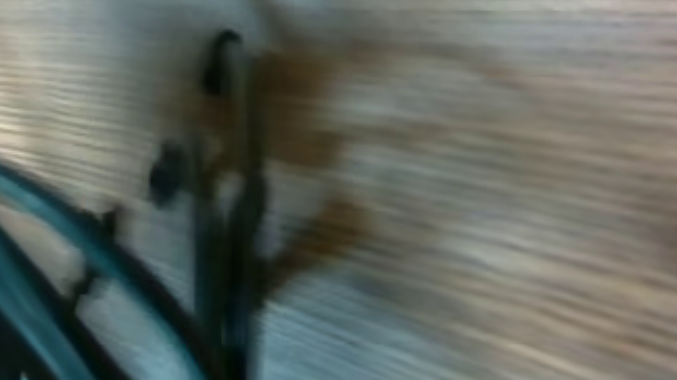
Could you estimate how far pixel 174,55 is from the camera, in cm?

Roughly 18.6 cm.

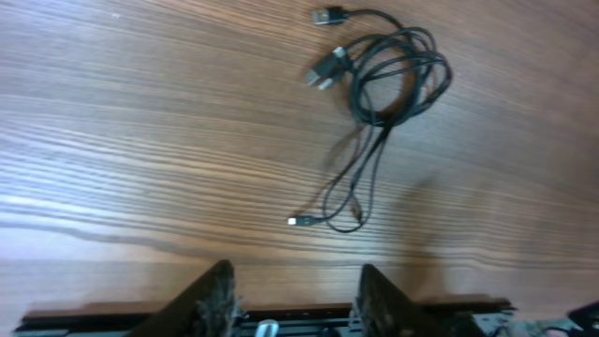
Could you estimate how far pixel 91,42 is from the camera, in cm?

Roughly 25.0 cm.

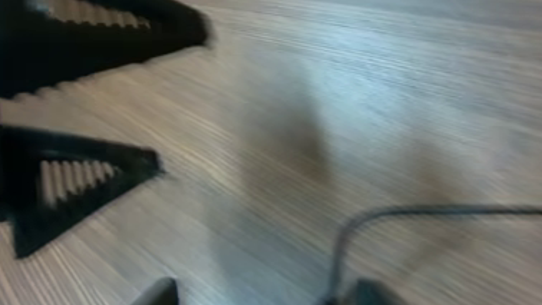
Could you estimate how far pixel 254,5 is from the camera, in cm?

Roughly 31.8 cm.

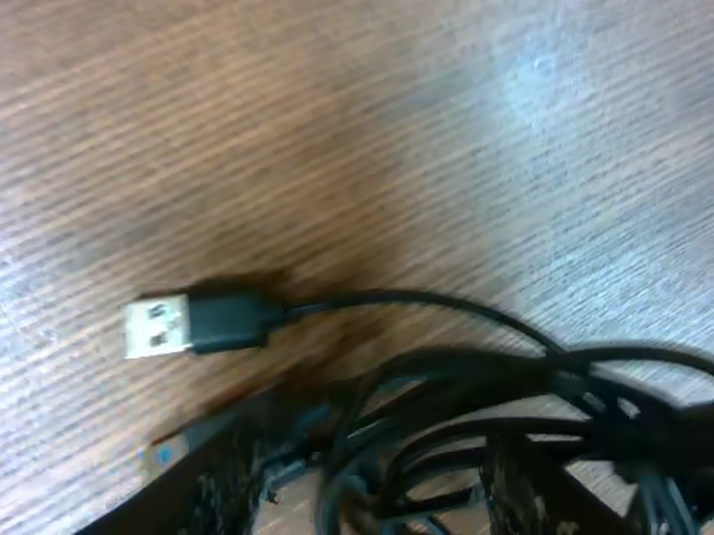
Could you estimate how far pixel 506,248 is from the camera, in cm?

Roughly 14.1 cm.

